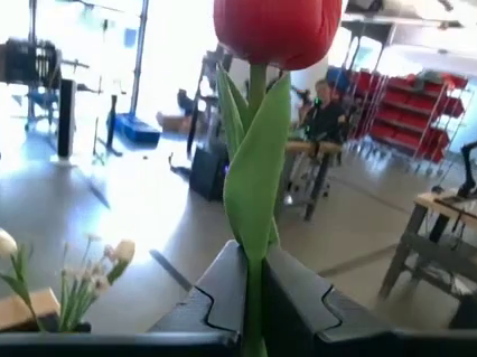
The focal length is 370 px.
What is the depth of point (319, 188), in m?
3.722
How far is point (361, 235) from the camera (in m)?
3.659
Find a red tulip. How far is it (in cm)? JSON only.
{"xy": [261, 28], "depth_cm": 9.0}
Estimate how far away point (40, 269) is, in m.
2.237
